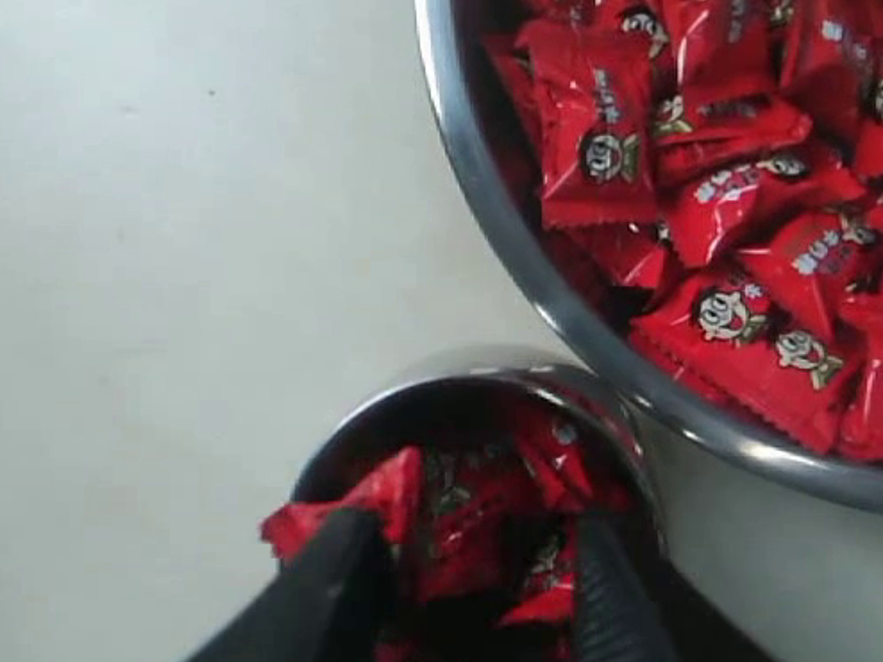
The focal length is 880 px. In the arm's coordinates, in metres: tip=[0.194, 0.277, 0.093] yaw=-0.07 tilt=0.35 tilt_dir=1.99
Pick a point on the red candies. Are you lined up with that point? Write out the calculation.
Red candies: pixel (771, 158)
Going straight down, the gripper lands at: (523, 476)
Gap right in the picture ≈ 0.051 m
Gap up in the picture ≈ 0.069 m
Picture right, in the arm's axes = (cos(yaw), sin(yaw)) = (cos(-0.07), sin(-0.07)) = (0.998, -0.070)
Picture up, in the arm's axes = (-sin(yaw), cos(yaw)) = (0.070, 0.998)
Move = gap right × picture right + gap up × picture up = 0.051 × (0.998, -0.070) + 0.069 × (0.070, 0.998) = (0.056, 0.065) m
Goal = tip + move = (0.194, 0.277) + (0.056, 0.065) = (0.250, 0.342) m
Length of the move = √(0.056² + 0.065²) = 0.086 m
Lined up (within 0.02 m)? 0.086 ≥ 0.02, so no
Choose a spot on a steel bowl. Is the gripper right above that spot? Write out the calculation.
Steel bowl: pixel (503, 247)
Going straight down, the gripper lands at: (523, 476)
Gap right in the picture ≈ -0.006 m
Gap up in the picture ≈ 0.047 m
Picture right, in the arm's axes = (cos(yaw), sin(yaw)) = (cos(-0.07), sin(-0.07)) = (0.998, -0.070)
Picture up, in the arm's axes = (-sin(yaw), cos(yaw)) = (0.070, 0.998)
Move = gap right × picture right + gap up × picture up = -0.006 × (0.998, -0.070) + 0.047 × (0.070, 0.998) = (-0.003, 0.047) m
Goal = tip + move = (0.194, 0.277) + (-0.003, 0.047) = (0.191, 0.324) m
Length of the move = √((-0.003)² + 0.047²) = 0.047 m
Lined up (within 0.02 m)? 0.047 ≥ 0.02, so no
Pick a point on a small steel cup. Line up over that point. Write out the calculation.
Small steel cup: pixel (440, 378)
Going straight down, the gripper lands at: (523, 476)
Gap right in the picture ≈ -0.011 m
Gap up in the picture ≈ 0.023 m
Picture right, in the arm's axes = (cos(yaw), sin(yaw)) = (cos(-0.07), sin(-0.07)) = (0.998, -0.070)
Picture up, in the arm's axes = (-sin(yaw), cos(yaw)) = (0.070, 0.998)
Move = gap right × picture right + gap up × picture up = -0.011 × (0.998, -0.070) + 0.023 × (0.070, 0.998) = (-0.009, 0.024) m
Goal = tip + move = (0.194, 0.277) + (-0.009, 0.024) = (0.185, 0.301) m
Length of the move = √((-0.009)² + 0.024²) = 0.026 m
Lined up before the move (within 0.02 m)? 0.026 ≥ 0.02, so no
